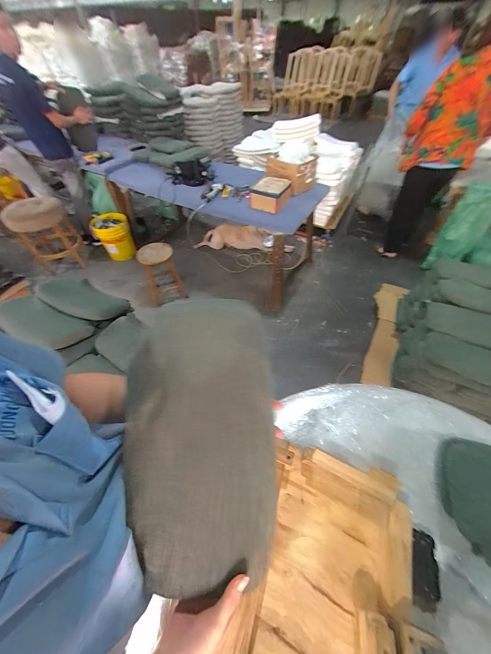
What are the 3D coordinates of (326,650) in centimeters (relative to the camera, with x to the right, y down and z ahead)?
(15.4, 61.5, 43.6)

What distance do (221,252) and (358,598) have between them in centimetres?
254.3

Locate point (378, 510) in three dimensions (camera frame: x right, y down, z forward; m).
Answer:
(0.314, 0.433, 0.542)

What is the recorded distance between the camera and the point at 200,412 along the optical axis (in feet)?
1.22

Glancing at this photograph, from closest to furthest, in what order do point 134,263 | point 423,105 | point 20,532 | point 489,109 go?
point 20,532, point 489,109, point 423,105, point 134,263

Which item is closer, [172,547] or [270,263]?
[172,547]

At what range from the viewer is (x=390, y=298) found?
1.88m

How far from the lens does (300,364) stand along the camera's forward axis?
1.70 meters

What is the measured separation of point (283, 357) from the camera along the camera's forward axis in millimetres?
1741

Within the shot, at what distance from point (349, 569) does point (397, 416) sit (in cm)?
40.1

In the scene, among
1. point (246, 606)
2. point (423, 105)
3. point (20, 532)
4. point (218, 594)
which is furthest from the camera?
point (423, 105)

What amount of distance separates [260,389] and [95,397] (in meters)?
0.28

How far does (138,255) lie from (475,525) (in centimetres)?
225.5

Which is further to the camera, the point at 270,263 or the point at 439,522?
the point at 270,263

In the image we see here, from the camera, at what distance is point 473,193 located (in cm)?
168.9

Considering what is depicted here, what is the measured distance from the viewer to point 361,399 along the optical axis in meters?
0.73

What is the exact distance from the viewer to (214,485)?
0.35 metres

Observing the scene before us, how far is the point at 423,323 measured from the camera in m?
1.36

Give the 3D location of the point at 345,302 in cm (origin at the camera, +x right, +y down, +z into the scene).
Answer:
(86.6, -21.2, 198.9)

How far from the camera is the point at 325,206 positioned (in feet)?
7.52

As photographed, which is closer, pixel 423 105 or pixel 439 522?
pixel 439 522

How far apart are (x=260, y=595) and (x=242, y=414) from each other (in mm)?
409

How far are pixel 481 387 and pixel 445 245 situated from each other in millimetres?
1592
